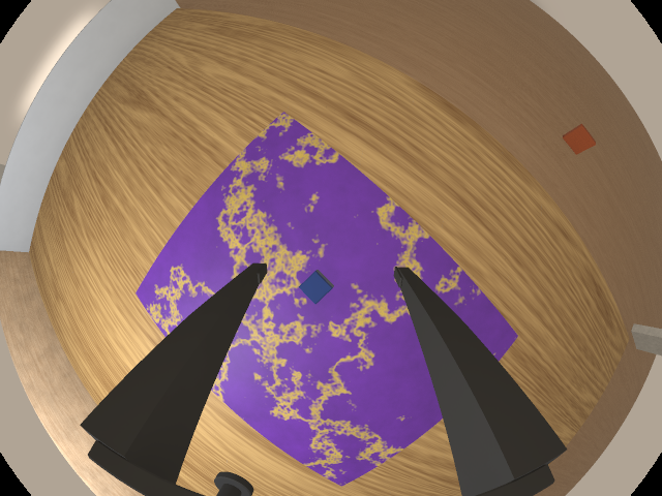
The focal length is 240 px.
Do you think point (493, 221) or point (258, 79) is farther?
point (258, 79)

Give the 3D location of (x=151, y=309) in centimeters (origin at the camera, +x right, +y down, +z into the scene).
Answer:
(-33.6, 11.5, 35.6)

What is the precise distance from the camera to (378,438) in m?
0.317

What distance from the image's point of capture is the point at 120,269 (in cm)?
36.8

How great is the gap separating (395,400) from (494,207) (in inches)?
13.77

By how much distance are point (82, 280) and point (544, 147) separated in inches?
92.52

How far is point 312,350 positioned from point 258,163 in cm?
30.0

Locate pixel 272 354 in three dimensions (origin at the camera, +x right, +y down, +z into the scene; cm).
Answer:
(-8.9, 16.3, 33.8)

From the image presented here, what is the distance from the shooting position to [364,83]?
356 millimetres

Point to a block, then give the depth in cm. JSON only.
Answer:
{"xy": [316, 286], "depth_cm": 30.8}

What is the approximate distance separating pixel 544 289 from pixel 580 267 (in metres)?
0.134

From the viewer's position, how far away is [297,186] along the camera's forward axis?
350mm

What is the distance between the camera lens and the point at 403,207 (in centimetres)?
33.9

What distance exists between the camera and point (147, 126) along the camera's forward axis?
1.263ft

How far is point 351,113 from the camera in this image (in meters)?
0.353

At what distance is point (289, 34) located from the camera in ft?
1.231

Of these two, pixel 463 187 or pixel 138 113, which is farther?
pixel 138 113
